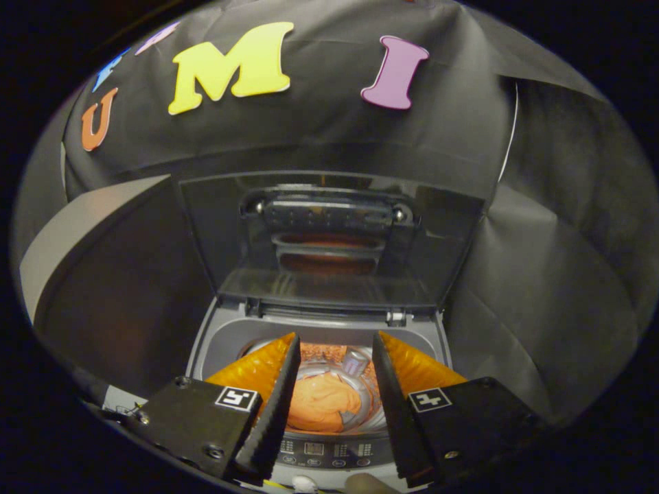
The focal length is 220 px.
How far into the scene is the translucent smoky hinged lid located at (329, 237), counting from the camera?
237 mm
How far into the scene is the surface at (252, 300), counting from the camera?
302 mm
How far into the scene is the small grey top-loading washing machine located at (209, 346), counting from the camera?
252 mm
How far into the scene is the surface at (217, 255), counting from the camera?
263 mm
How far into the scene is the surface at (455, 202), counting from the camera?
201 mm
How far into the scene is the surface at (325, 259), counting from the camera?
257 mm
